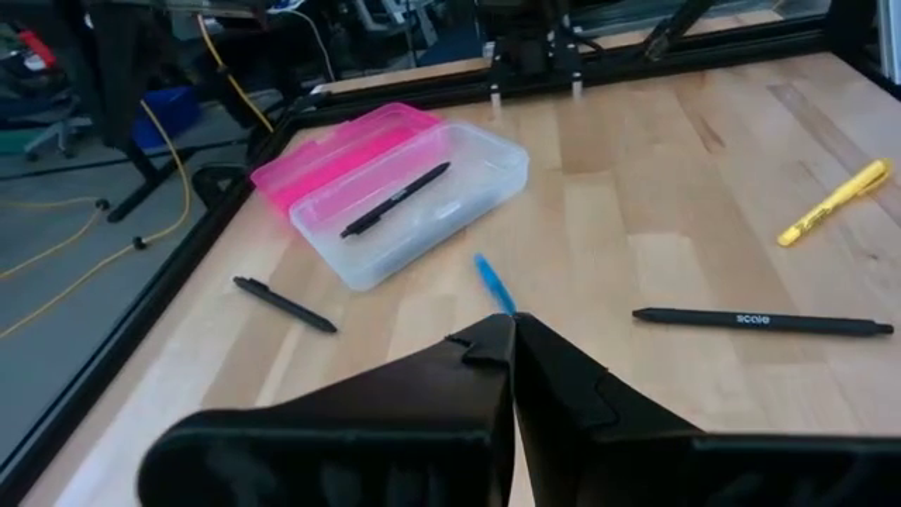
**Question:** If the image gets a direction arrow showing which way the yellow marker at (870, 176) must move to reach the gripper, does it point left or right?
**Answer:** Left

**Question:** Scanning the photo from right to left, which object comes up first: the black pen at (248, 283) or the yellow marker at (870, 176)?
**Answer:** The yellow marker

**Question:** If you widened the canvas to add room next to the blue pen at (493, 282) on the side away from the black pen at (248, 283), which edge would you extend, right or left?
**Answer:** Right

